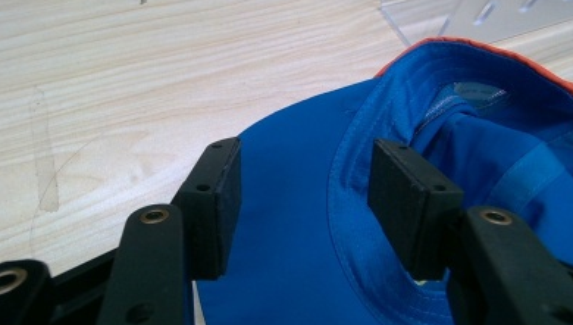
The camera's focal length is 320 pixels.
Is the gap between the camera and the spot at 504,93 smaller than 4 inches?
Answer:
no
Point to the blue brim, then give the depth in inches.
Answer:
304,231, 6.4 inches
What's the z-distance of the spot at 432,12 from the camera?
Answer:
~10.1 inches
